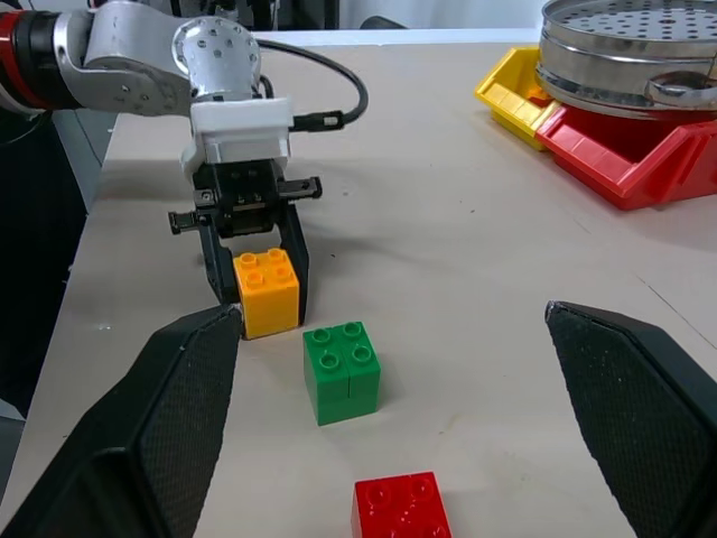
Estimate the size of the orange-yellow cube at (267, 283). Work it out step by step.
Physical size: about 4.5 cm
Edge pixels: (262, 254), (276, 332)
Apparent size = sqrt((276 - 262)^2 + (332 - 254)^2) = 79 px
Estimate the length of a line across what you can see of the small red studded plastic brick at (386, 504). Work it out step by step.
Physical size: about 3.1 cm
Edge pixels: (353, 504), (441, 504)
Apparent size = 441 - 353 = 88 px
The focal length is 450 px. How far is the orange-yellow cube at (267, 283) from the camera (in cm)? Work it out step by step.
Distance from the camera = focal length * physical size / apparent size = 450 * 4.5 / 79 = 25.6 cm
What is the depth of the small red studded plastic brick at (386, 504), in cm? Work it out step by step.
Distance from the camera = focal length * physical size / apparent size = 450 * 3.1 / 88 = 15.9 cm
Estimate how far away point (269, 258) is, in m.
0.249
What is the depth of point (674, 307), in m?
0.286
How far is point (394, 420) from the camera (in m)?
0.217
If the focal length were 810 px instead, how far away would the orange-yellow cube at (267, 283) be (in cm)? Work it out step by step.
Distance from the camera = focal length * physical size / apparent size = 810 * 4.5 / 79 = 46.1 cm
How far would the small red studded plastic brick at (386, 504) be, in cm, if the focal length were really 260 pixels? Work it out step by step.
Distance from the camera = focal length * physical size / apparent size = 260 * 3.1 / 88 = 9.2 cm
